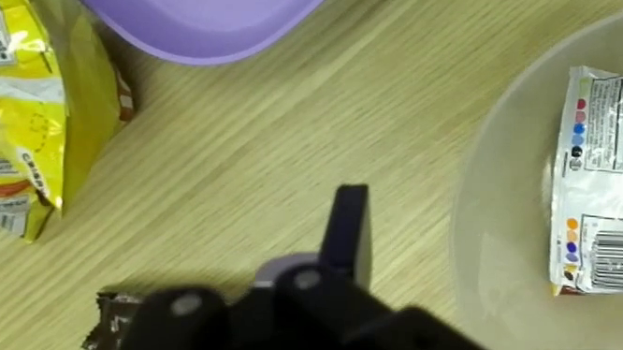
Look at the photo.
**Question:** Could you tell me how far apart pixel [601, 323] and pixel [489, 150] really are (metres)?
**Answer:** Somewhere around 0.132 m.

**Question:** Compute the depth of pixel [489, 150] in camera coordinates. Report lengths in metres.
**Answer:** The camera is 0.279 m from pixel [489, 150].

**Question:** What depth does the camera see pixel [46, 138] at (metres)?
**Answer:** Maybe 0.318 m.

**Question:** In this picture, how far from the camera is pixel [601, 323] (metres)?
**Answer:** Close to 0.342 m.

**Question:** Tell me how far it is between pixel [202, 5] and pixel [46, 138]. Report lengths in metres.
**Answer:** roughly 0.100 m

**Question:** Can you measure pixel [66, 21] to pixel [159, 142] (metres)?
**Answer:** roughly 0.089 m

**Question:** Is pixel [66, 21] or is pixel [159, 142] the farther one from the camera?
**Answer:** Farther: pixel [159, 142]

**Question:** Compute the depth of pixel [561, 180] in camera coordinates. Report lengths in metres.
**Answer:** That's 0.323 m.

